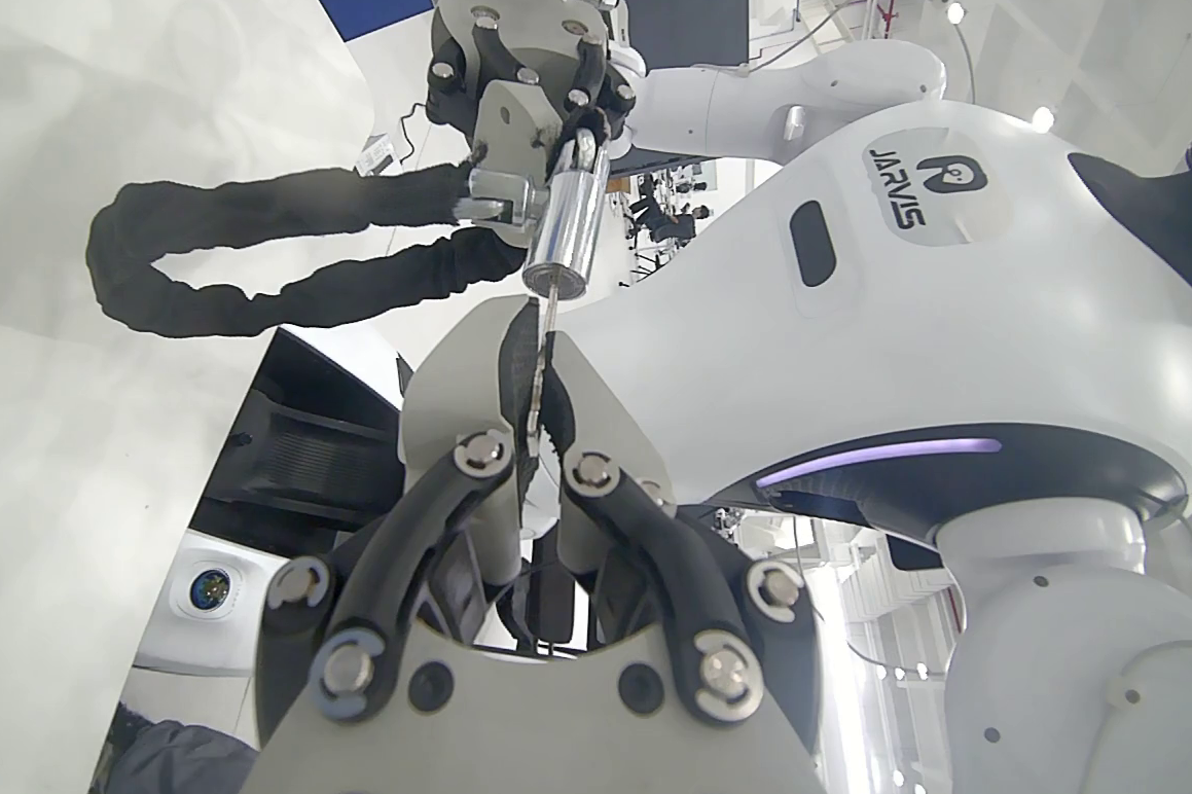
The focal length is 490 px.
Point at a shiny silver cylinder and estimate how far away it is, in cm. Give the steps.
Pixel: (564, 243)
Edges: (545, 209), (600, 221)
Size in the image = √((600 − 545)² + (221 − 209)²) = 56 px
True size ≈ 1.5 cm
Distance from the camera = focal length × true size / size in the image = 490 × 1.5 / 56 = 13.1 cm
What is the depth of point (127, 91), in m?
0.31
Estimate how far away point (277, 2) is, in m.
0.45
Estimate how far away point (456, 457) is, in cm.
8.8
